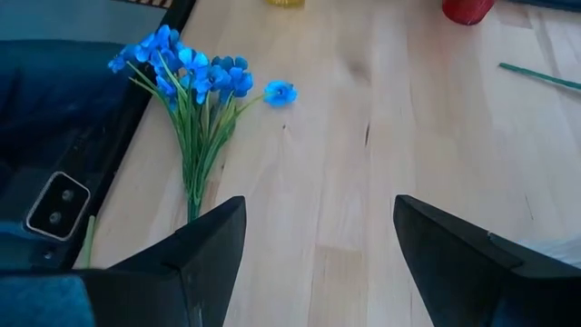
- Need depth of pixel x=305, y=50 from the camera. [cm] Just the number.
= 36.2
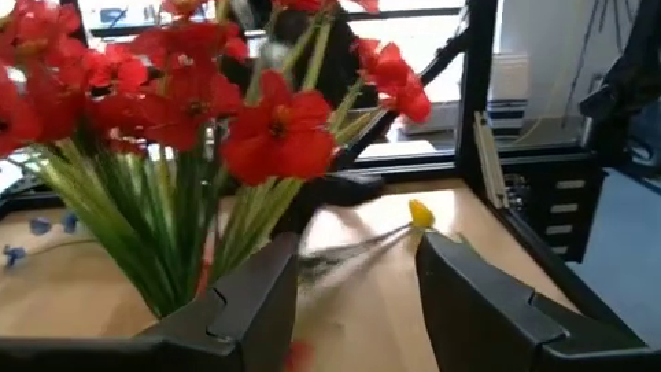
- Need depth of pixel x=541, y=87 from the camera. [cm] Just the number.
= 336.4
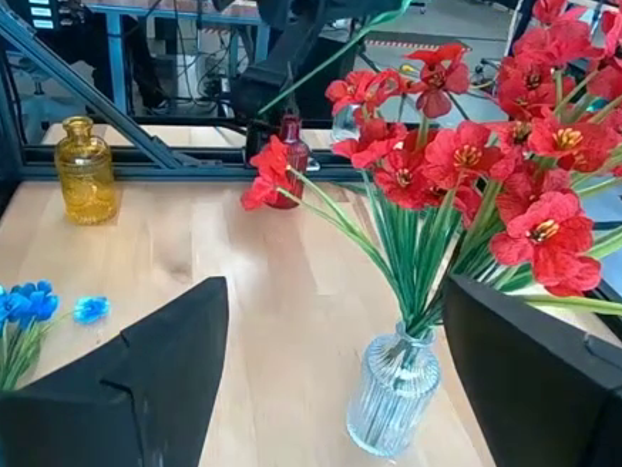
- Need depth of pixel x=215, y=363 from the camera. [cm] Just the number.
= 9.4
